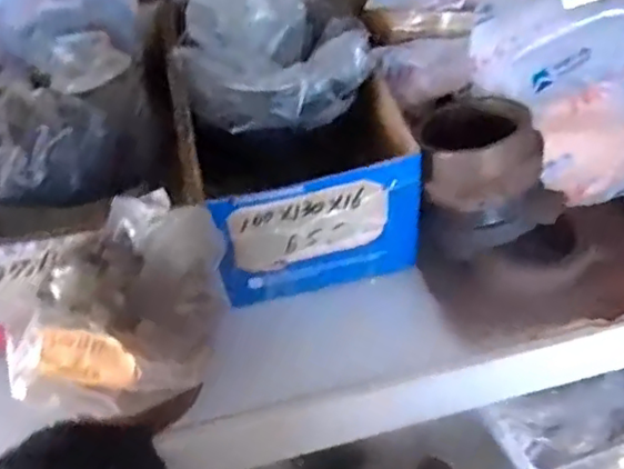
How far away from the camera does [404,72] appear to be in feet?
1.600

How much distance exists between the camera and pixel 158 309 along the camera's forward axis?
0.378 metres

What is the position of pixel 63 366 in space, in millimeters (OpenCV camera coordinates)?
(-118, 63, 333)

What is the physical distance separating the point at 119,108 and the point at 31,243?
111 mm

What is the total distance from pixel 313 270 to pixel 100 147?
156mm

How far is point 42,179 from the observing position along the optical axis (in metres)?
0.423

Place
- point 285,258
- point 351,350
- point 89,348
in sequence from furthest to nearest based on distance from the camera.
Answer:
point 351,350, point 285,258, point 89,348

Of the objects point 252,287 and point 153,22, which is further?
point 153,22

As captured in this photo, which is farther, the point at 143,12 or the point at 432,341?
the point at 143,12

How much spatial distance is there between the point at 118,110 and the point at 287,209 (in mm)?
138

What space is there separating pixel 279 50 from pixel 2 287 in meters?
0.244

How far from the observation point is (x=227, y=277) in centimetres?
44.8

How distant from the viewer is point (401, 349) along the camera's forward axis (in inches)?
18.87

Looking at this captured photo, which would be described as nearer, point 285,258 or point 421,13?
point 285,258

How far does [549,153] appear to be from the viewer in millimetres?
498

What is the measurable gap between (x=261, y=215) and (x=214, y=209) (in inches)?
1.09

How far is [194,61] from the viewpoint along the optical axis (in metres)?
0.482

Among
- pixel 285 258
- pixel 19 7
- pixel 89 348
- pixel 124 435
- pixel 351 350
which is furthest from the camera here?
pixel 19 7

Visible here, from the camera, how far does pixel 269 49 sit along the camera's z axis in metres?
0.493

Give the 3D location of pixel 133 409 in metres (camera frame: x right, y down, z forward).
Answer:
(-0.094, 0.093, 0.369)

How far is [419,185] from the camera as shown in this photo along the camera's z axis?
430 millimetres

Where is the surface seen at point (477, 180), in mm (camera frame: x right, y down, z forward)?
(100, -32, 421)

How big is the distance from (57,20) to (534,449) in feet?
1.853
